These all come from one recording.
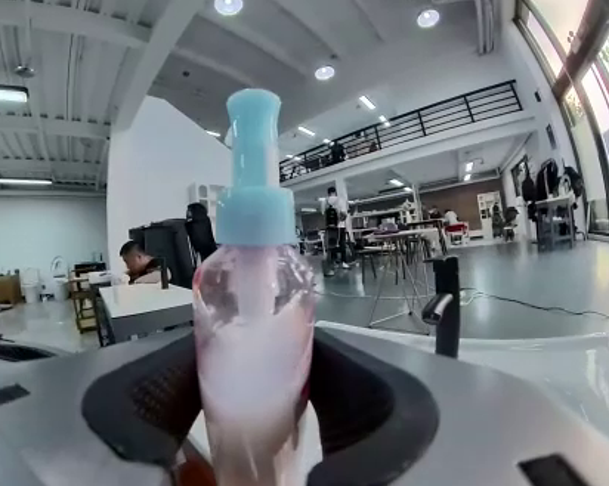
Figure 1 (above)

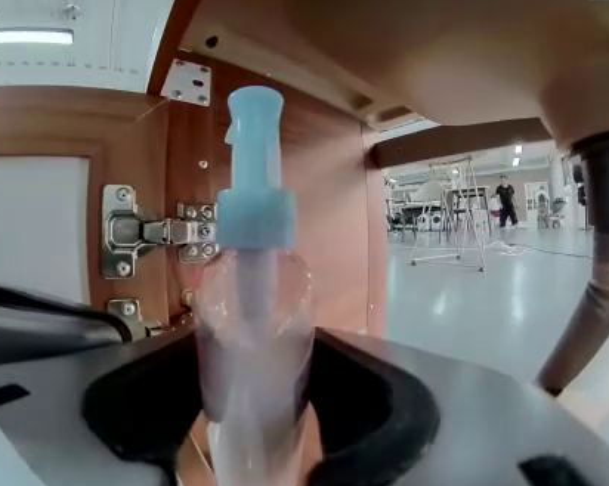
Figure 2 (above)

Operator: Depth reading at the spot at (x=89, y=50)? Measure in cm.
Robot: 138
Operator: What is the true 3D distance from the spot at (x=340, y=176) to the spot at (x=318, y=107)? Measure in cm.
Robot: 10
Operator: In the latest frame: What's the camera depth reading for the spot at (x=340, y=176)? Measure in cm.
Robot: 31
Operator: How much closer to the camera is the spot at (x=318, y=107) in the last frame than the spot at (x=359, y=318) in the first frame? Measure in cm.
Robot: 154
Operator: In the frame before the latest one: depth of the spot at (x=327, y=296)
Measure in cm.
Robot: 255
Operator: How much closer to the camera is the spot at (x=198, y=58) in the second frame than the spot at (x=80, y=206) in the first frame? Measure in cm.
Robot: 343
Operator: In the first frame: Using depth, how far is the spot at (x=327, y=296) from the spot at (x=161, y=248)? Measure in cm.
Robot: 198
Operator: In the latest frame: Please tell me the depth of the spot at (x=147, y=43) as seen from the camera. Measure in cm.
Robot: 167
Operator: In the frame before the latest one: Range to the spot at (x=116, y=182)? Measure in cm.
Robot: 211
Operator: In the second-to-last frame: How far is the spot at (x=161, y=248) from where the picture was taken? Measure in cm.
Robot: 224
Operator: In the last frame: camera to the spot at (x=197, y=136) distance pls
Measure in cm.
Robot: 16
